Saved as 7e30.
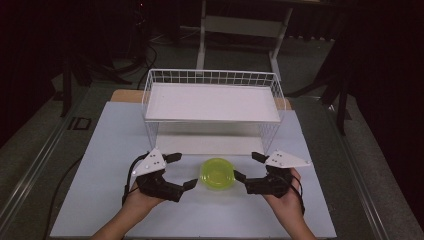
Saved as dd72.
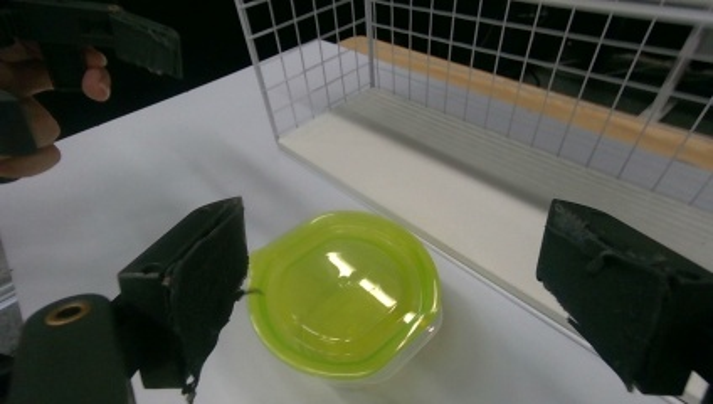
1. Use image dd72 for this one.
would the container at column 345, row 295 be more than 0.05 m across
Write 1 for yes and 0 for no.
1
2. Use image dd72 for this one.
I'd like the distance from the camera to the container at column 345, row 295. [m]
0.213
